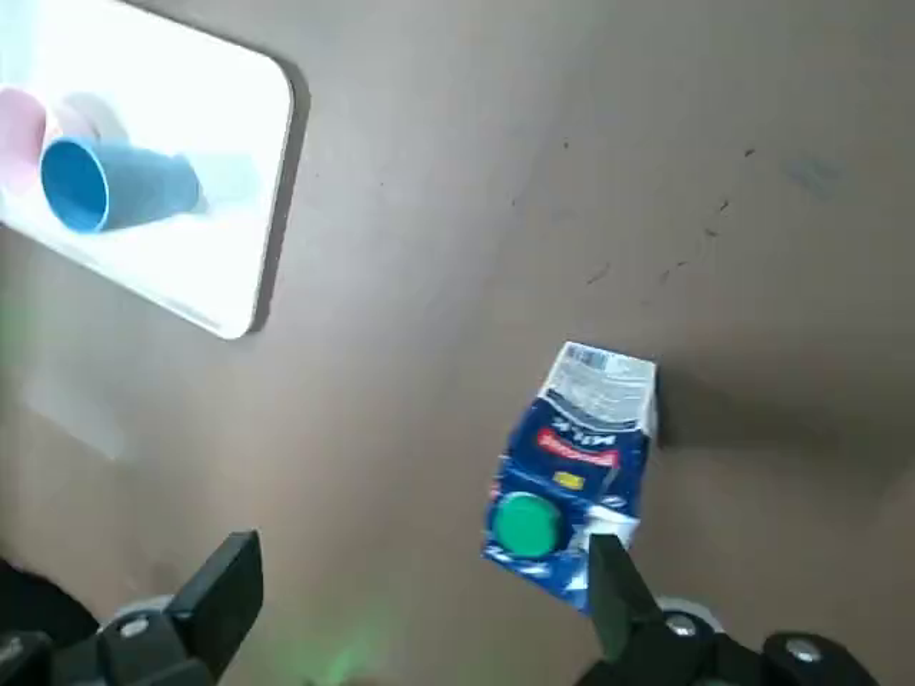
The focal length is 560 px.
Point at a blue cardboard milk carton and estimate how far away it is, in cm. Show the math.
Location: (566, 486)
Opposite edges: (511, 437), (638, 497)
Apparent size = √((638 − 511)² + (497 − 437)²) = 140 px
Real size ≈ 7.1 cm
Depth = focal length × real size ÷ apparent size = 560 × 7.1 ÷ 140 = 28.4 cm
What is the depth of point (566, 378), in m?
0.378
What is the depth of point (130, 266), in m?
0.586
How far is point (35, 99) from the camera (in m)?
0.567
